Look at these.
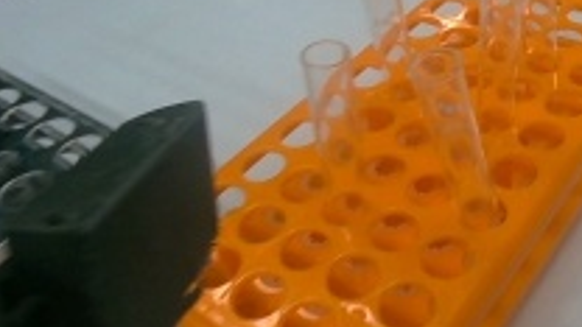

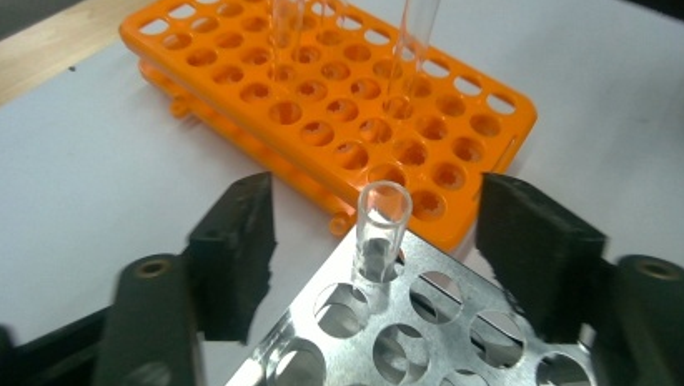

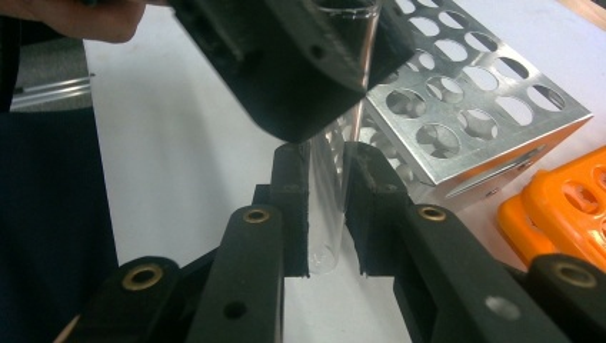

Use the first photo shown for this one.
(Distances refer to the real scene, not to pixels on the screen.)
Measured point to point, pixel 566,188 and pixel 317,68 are 4.2 inches apart.
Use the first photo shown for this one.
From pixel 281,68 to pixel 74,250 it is 13.1 inches.
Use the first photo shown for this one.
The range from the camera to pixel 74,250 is 2.8 inches.
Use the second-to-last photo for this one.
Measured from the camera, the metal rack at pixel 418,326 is 4.7 inches away.
